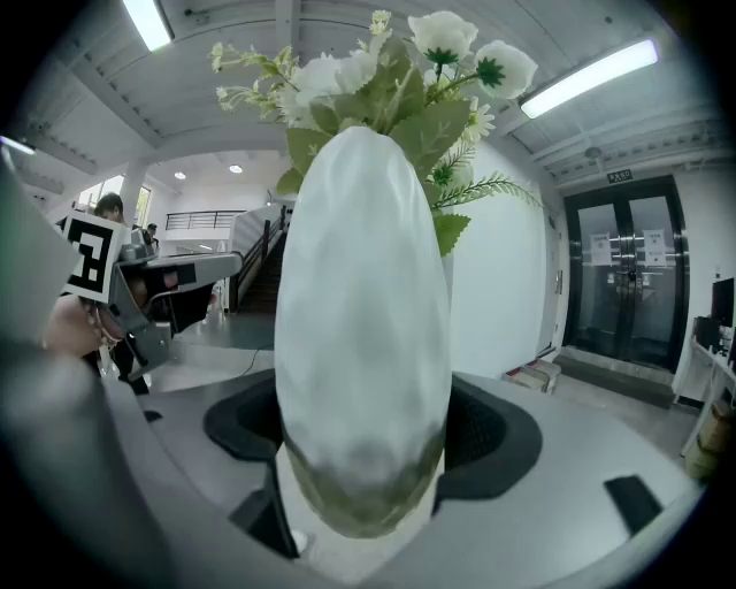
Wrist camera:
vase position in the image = (359,310)
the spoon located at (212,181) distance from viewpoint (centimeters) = Not in view
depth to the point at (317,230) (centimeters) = 6
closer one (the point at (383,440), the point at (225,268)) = point at (383,440)
